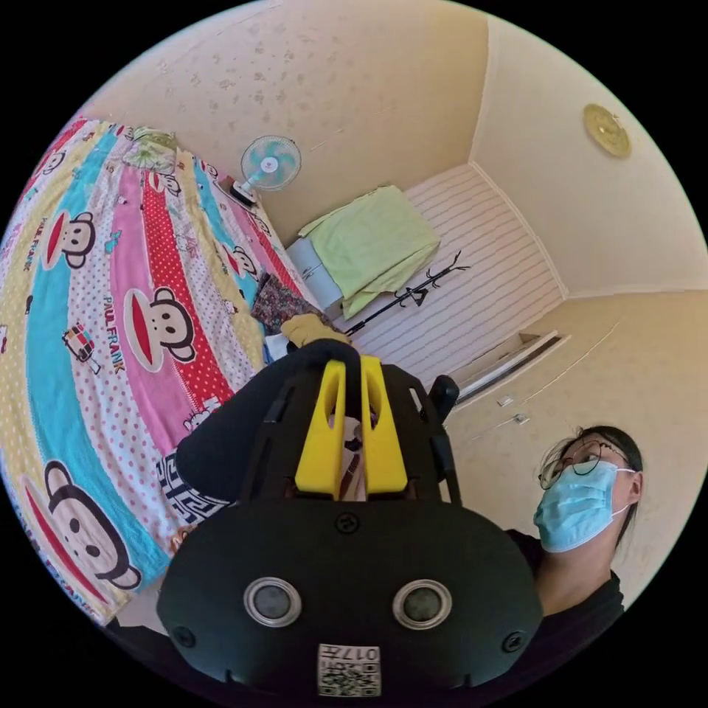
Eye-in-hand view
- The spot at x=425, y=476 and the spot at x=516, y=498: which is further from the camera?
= spot at x=516, y=498
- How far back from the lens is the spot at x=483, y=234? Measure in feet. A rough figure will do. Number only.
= 7
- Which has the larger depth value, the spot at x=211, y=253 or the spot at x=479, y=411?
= spot at x=479, y=411
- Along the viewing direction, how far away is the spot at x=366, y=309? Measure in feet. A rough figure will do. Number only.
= 8
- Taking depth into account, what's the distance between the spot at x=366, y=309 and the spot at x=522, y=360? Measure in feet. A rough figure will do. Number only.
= 6
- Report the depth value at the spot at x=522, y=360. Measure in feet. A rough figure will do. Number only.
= 5
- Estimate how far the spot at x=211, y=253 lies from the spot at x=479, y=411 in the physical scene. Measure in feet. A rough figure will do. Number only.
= 6
